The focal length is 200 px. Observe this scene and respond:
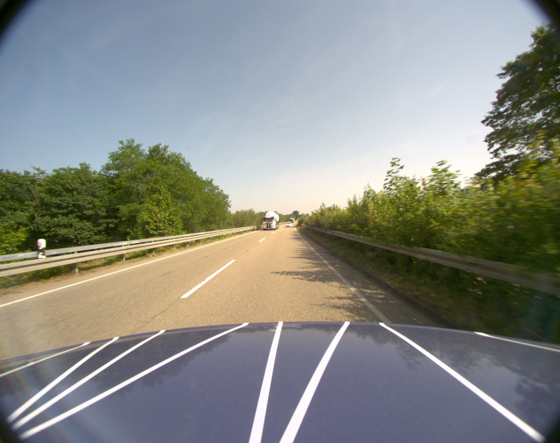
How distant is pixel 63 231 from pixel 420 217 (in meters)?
31.0

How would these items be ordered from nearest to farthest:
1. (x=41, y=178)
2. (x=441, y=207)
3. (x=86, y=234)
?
(x=441, y=207) < (x=86, y=234) < (x=41, y=178)

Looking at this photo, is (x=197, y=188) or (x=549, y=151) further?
(x=197, y=188)

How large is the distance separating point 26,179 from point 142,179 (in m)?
16.9

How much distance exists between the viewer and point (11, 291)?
541cm

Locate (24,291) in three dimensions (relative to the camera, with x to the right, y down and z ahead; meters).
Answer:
(-7.32, 1.93, 5.61)

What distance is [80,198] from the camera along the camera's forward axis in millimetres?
23100

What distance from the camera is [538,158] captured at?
14158 mm

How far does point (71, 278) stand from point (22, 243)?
4.50 meters

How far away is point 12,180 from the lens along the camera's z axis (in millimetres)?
23519

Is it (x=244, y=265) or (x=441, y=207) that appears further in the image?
(x=244, y=265)

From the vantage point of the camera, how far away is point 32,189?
981 inches

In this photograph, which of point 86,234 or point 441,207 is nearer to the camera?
point 441,207

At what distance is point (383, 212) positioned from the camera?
21.9ft

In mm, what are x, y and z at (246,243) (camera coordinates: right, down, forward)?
(-2790, 1617, 15969)

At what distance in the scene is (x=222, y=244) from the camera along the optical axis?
15.7m

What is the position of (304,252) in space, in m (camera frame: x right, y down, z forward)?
(1.27, 1.57, 10.77)

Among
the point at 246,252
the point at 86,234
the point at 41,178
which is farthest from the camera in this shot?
the point at 41,178

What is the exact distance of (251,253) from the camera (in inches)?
427

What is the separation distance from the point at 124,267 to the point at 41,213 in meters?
24.4

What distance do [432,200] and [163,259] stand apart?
11.0 metres

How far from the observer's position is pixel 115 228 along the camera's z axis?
25.8 m

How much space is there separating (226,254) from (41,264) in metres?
6.47
